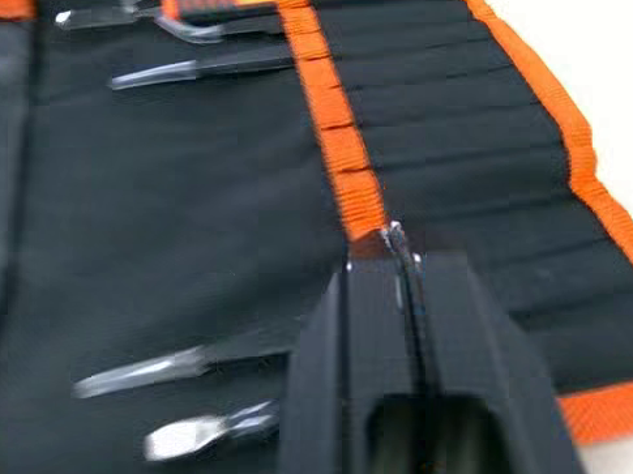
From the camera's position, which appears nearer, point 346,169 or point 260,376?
point 260,376

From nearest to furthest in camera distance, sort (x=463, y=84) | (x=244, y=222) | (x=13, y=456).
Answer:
(x=13, y=456)
(x=244, y=222)
(x=463, y=84)

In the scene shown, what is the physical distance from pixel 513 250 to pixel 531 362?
67 mm

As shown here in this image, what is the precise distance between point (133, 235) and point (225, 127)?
42mm

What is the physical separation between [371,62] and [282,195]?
59mm

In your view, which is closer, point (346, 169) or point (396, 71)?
point (346, 169)

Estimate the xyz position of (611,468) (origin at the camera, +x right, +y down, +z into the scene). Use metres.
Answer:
(0.061, 0.048, 0.105)

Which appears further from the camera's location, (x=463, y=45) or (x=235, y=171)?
(x=463, y=45)

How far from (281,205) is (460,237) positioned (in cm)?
4.6

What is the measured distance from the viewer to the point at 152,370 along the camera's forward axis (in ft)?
0.366

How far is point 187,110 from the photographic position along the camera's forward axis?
6.08 inches

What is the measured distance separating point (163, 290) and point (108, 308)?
13mm

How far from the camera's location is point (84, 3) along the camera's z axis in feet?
0.584

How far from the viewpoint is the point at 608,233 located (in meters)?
0.128

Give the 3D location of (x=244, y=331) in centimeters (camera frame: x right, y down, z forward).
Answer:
(-1.6, 2.1, 11.6)

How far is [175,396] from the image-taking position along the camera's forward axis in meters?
0.109

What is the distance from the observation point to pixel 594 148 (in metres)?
0.151

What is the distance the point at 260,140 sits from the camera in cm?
14.7

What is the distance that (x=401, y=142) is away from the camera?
14.3 centimetres

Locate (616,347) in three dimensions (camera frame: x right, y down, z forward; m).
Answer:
(0.067, 0.025, 0.112)

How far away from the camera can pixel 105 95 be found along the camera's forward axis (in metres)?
0.156

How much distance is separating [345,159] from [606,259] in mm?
72

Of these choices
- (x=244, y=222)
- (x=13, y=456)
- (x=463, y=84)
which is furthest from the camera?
(x=463, y=84)
